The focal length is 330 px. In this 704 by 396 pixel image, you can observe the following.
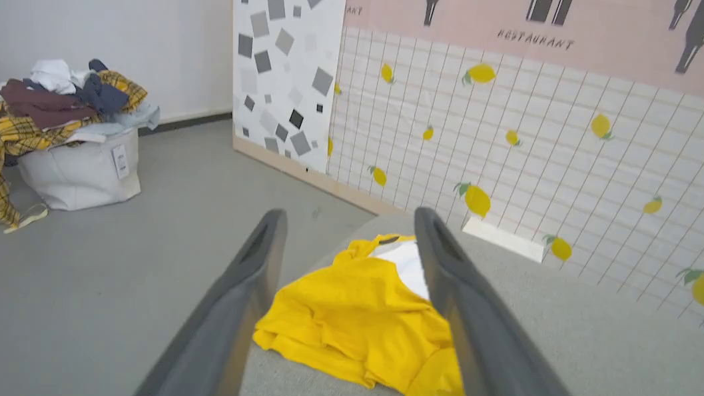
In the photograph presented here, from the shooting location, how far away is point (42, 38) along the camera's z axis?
1095mm

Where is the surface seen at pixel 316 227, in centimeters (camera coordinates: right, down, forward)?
(-12.3, 9.9, 112.6)

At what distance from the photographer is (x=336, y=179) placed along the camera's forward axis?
127.1cm

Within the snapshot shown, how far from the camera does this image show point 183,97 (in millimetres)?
1652

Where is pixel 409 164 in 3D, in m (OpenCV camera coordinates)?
(0.191, -0.114, 1.085)

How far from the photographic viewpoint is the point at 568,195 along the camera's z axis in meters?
0.874

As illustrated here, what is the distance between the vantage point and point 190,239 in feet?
3.233

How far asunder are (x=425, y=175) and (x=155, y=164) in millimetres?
1134

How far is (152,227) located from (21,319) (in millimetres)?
402

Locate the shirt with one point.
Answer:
(339,314)

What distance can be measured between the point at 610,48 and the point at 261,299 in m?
0.958

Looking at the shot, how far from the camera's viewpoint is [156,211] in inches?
42.75

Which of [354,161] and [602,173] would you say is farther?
[354,161]

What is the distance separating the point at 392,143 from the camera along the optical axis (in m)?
1.088

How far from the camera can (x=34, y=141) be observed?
831 mm

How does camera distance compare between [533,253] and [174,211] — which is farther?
[174,211]

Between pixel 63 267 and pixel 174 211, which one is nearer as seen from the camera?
pixel 63 267

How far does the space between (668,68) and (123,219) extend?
4.977 feet
